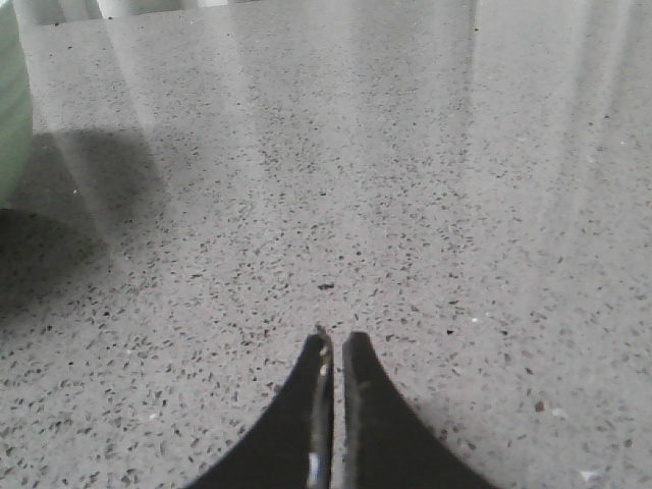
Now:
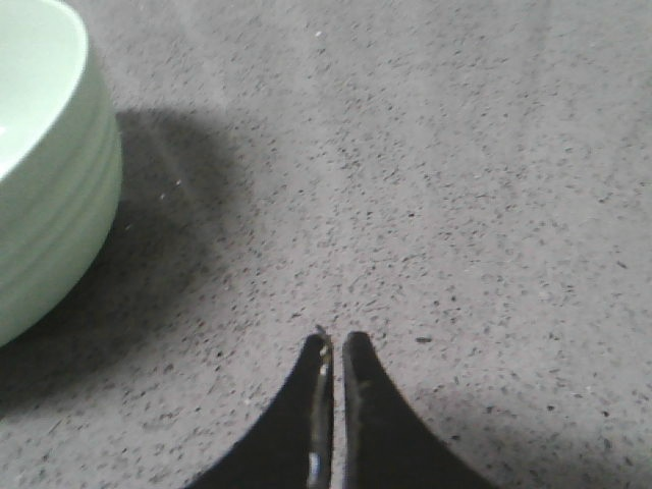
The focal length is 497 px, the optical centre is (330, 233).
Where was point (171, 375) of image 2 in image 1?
[49, 335]
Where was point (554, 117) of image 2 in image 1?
[458, 124]
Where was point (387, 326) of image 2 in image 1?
[291, 280]
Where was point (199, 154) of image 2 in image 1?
[120, 159]
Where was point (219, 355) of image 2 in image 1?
[107, 314]
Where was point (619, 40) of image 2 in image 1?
[514, 74]
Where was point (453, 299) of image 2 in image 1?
[359, 255]
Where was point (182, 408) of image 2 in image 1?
[55, 363]
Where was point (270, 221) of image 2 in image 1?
[183, 205]
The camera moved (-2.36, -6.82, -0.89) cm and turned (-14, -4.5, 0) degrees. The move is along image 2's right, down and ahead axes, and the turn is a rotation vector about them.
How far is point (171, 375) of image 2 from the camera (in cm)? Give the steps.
Same point in image 1: (49, 335)
Lens distortion: small
With the camera's turn undone = (49, 335) rotated by (14, 4.5, 0) degrees = (103, 211)
Parallax in y = 211 − 375 = -164 px
Pixels from centre = 211 − 233 = -22 px
Depth = (focal length × move down − pixels from centre × move ahead) / parallax = (497 × (-6.82) − (-22) × (-0.89)) / (-164) = (-3389.54 − 19.58) / (-164) = -3409.12 / (-164) = 20.8 cm
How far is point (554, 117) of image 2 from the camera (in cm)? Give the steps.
Same point in image 1: (458, 124)
Lens distortion: small
With the camera's turn undone = (458, 124) rotated by (14, 4.5, 0) degrees = (515, -18)
Parallax in y = -18 − 117 = -135 px
Pixels from centre = -18 − 233 = -251 px
Depth = (focal length × move down − pixels from centre × move ahead) / parallax = (497 × (-6.82) − (-251) × (-0.89)) / (-135) = (-3389.54 − 223.39) / (-135) = -3612.93 / (-135) = 26.8 cm
